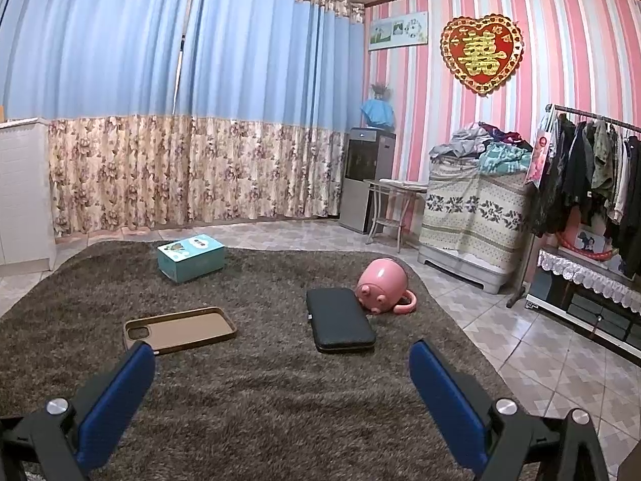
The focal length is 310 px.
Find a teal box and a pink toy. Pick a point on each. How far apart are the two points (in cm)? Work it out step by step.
Teal box: at (187, 258), depth ≈ 52.6 cm
Pink toy: at (381, 286), depth ≈ 47.2 cm
Gap across the image ≈ 32.3 cm
Depth gap = 52.6 − 47.2 = 5.4 cm
Straight-line distance = √(gap across the image² + depth gap²) = √(32.3² + 5.4²) = 32.7 cm
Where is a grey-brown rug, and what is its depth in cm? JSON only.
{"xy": [260, 450], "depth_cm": 23.2}
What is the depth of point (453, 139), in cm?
193.2
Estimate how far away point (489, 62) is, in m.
1.825
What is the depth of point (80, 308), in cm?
40.6
